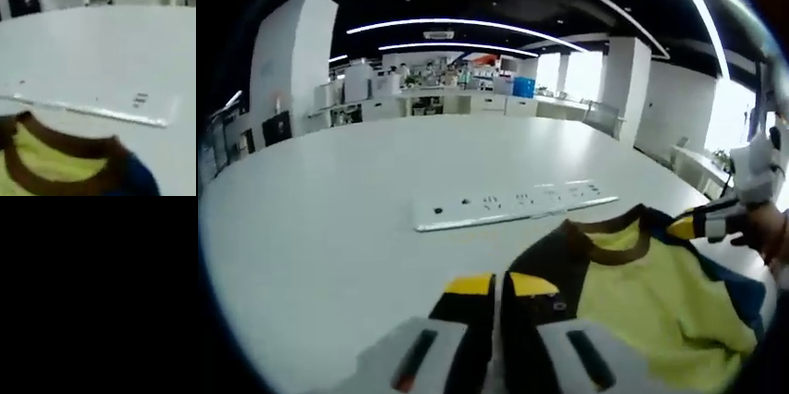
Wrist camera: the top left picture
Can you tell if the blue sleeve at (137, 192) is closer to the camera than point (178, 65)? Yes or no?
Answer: yes
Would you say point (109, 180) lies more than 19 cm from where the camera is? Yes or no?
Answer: no
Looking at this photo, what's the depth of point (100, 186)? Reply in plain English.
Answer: From where the picture was taken, point (100, 186) is about 14.1 cm away.
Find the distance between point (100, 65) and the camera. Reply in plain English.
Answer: Relative to the camera, point (100, 65) sits at a depth of 33.3 cm.
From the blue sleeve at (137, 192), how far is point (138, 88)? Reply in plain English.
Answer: Straight-line distance, the blue sleeve at (137, 192) to point (138, 88): 15.6 cm.
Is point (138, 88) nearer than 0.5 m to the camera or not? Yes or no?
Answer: yes
